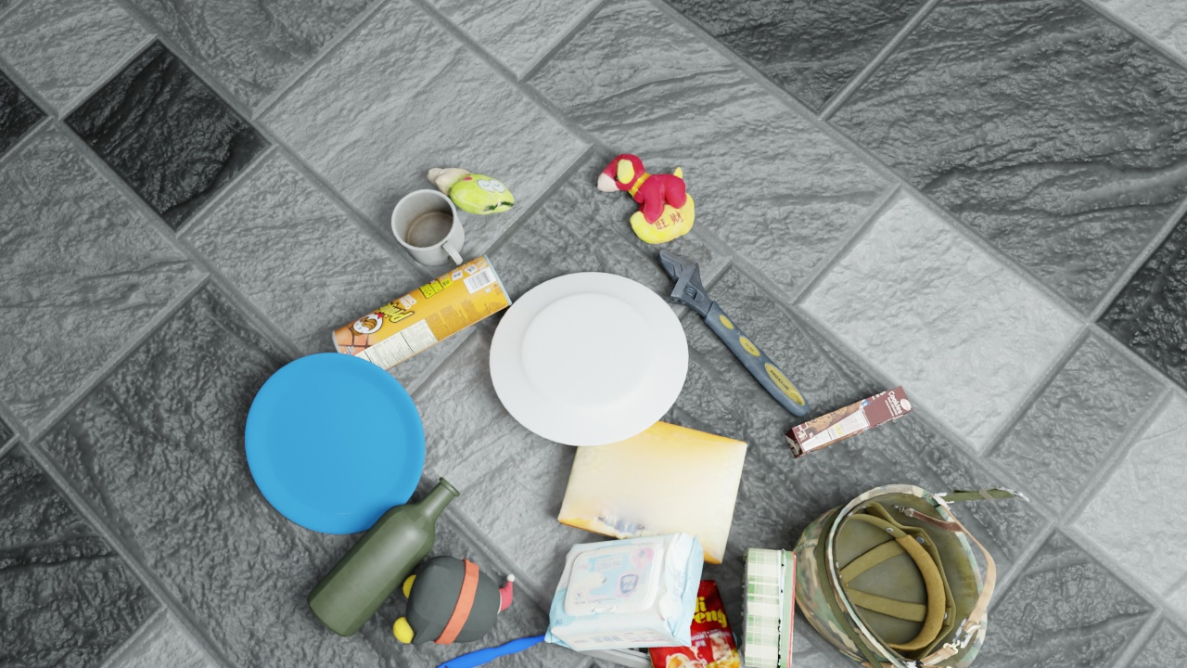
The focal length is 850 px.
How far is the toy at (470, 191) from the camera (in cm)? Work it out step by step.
Edges: (427, 177), (514, 202)
True size parallel to the image plane ≈ 11.9 cm
Apparent size = √((514 - 427)² + (202 - 177)²) = 91 px
Depth = focal length · true size / apparent size = 850 · 11.9 / 91 = 111.2 cm
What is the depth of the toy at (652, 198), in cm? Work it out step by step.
Edges: (597, 187), (686, 187)
True size parallel to the image plane ≈ 11.7 cm
Apparent size = 686 - 597 = 89 px
Depth = focal length · true size / apparent size = 850 · 11.7 / 89 = 111.7 cm
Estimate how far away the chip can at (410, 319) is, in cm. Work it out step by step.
Edges: (338, 352), (495, 271)
True size parallel to the image plane ≈ 22.4 cm
Apparent size = √((495 - 338)² + (352 - 271)²) = 177 px
Depth = focal length · true size / apparent size = 850 · 22.4 / 177 = 107.6 cm
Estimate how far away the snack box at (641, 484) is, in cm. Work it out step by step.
Edges: (572, 463), (735, 505)
True size parallel to the image plane ≈ 19.9 cm
Apparent size = √((735 - 572)² + (505 - 463)²) = 168 px
Depth = focal length · true size / apparent size = 850 · 19.9 / 168 = 100.7 cm
